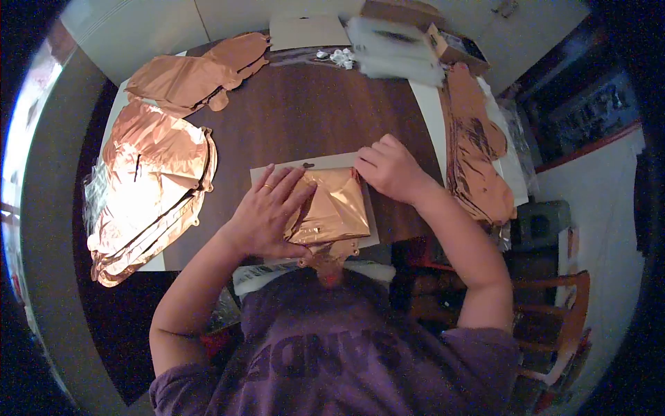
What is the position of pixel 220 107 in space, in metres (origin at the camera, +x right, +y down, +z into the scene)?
(-0.220, -0.192, 0.365)

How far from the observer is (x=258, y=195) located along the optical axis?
30.7 centimetres

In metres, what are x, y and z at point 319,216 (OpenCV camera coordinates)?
(-0.013, 0.023, 0.334)

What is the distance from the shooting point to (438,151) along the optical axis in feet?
1.29

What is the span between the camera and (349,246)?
339mm

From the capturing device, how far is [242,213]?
0.952 feet

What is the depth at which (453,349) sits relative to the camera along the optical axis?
8.20 inches

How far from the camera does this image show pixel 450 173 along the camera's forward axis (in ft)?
1.27

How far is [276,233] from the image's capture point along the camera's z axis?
11.76 inches

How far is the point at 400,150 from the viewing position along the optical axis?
0.989 ft

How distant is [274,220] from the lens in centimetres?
29.6

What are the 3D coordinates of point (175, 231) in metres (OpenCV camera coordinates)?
(-0.276, 0.054, 0.312)
